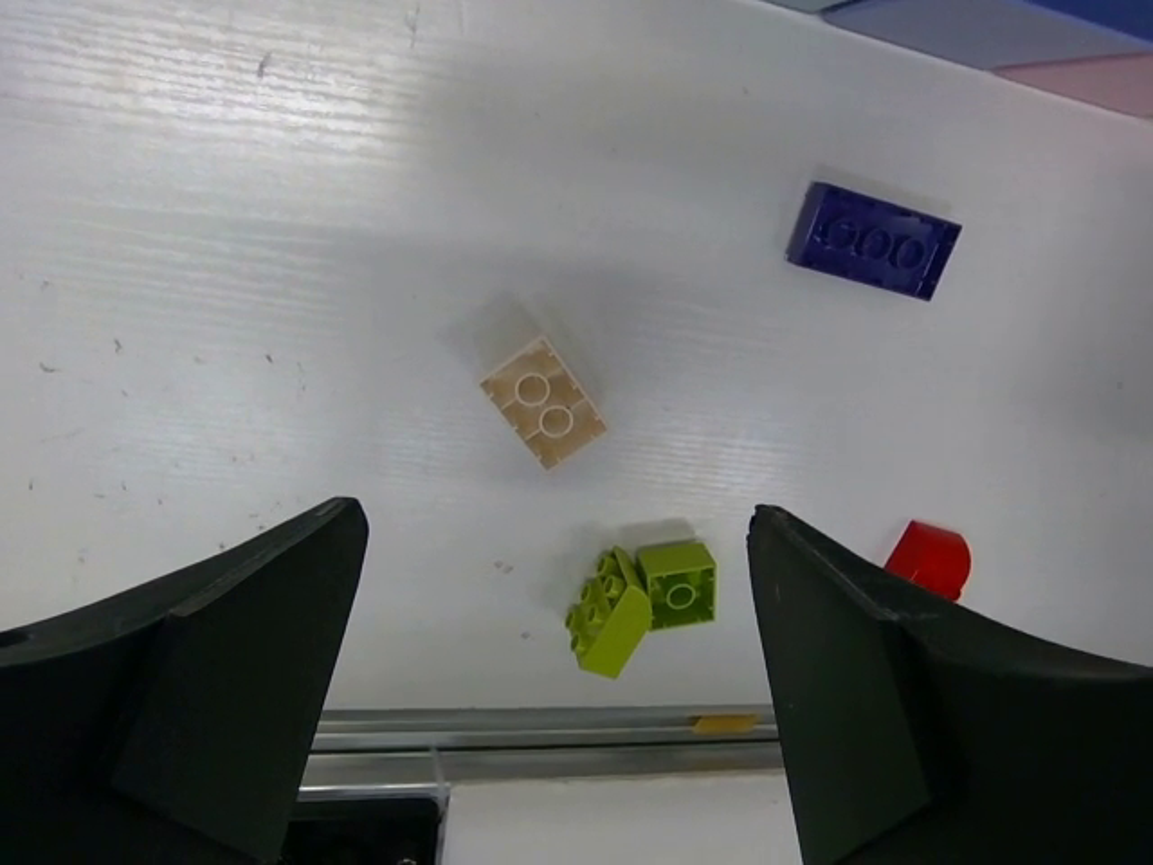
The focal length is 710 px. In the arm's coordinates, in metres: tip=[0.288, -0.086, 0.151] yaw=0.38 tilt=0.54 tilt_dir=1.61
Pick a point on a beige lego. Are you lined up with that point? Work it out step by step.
Beige lego: pixel (534, 388)
Going straight down, the gripper lands at: (498, 367)
Gap right in the image ≈ 0.013 m
Gap up in the image ≈ -0.008 m
Image right, in the arm's axes = (cos(yaw), sin(yaw)) = (cos(0.38), sin(0.38)) = (0.929, 0.371)
Image up, in the arm's axes = (-sin(yaw), cos(yaw)) = (-0.371, 0.929)
Move = gap right × image right + gap up × image up = 0.013 × (0.929, 0.371) + (-0.008) × (-0.371, 0.929) = (0.015, -0.003) m
Goal = tip + move = (0.288, -0.086) + (0.015, -0.003) = (0.303, -0.089) m
Distance to move = √(0.015² + (-0.003)²) = 0.015 m
Lined up (within 0.02 m)? 0.015 < 0.02, so yes
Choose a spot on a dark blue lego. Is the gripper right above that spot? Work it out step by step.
Dark blue lego: pixel (851, 235)
Going straight down, the gripper lands at: (498, 367)
Gap right in the image ≈ 0.139 m
Gap up in the image ≈ 0.044 m
Image right, in the arm's axes = (cos(yaw), sin(yaw)) = (cos(0.38), sin(0.38)) = (0.929, 0.371)
Image up, in the arm's axes = (-sin(yaw), cos(yaw)) = (-0.371, 0.929)
Move = gap right × image right + gap up × image up = 0.139 × (0.929, 0.371) + 0.044 × (-0.371, 0.929) = (0.113, 0.092) m
Goal = tip + move = (0.288, -0.086) + (0.113, 0.092) = (0.401, 0.006) m
Distance to move = √(0.113² + 0.092²) = 0.146 m
Lined up (within 0.02 m)? 0.146 ≥ 0.02, so no
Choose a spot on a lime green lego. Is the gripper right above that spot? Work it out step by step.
Lime green lego: pixel (609, 620)
Going straight down, the gripper lands at: (498, 367)
Gap right in the image ≈ 0.043 m
Gap up in the image ≈ -0.112 m
Image right, in the arm's axes = (cos(yaw), sin(yaw)) = (cos(0.38), sin(0.38)) = (0.929, 0.371)
Image up, in the arm's axes = (-sin(yaw), cos(yaw)) = (-0.371, 0.929)
Move = gap right × image right + gap up × image up = 0.043 × (0.929, 0.371) + (-0.112) × (-0.371, 0.929) = (0.081, -0.088) m
Goal = tip + move = (0.288, -0.086) + (0.081, -0.088) = (0.369, -0.174) m
Distance to move = √(0.081² + (-0.088)²) = 0.120 m
Lined up (within 0.02 m)? 0.120 ≥ 0.02, so no
